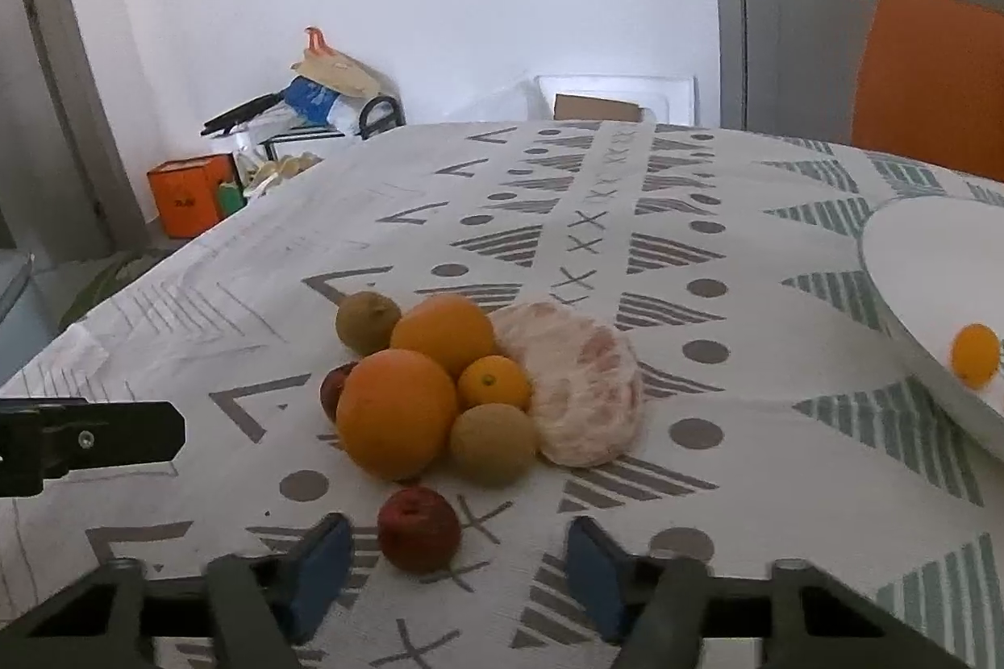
Query: Quick check: the red fruit located at (419, 532) wider than 1 centimetre? Write 1 for yes and 0 for no.
Result: 1
Query: Tell me the distance from the viewpoint to the white plate located at (947, 266).
Result: That's 21.8 centimetres.
Query: Of the two, the red fruit located at (419, 532) and the small orange fruit located at (446, 328), which one is farther back?
Result: The small orange fruit, it's more distant.
Query: Any idea how far the white plate located at (947, 266) is from the small orange fruit located at (446, 328)?
Result: Approximately 24.6 centimetres.
